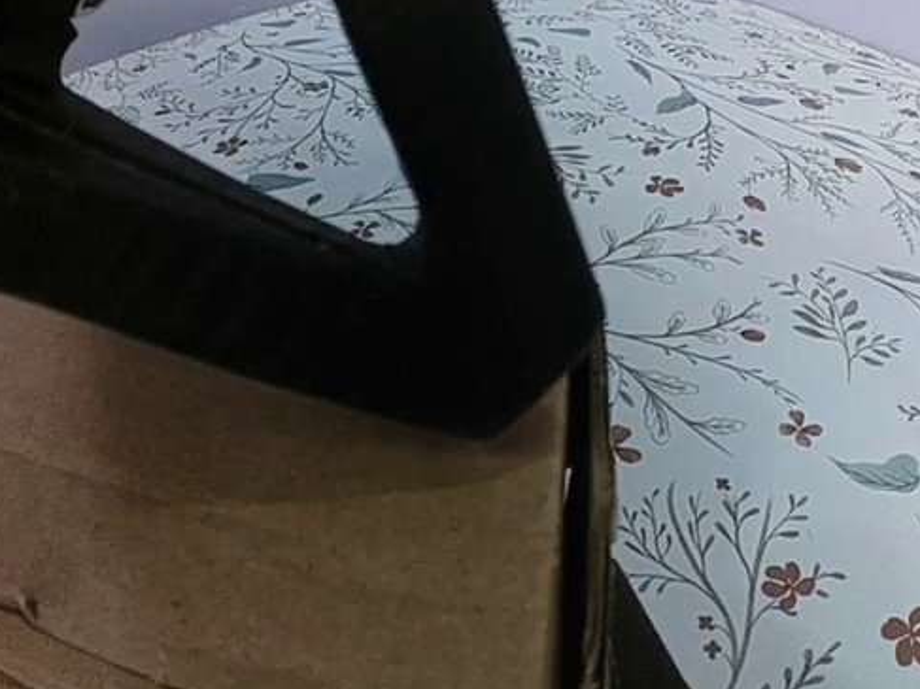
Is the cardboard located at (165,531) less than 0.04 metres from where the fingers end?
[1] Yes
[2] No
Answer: [2]
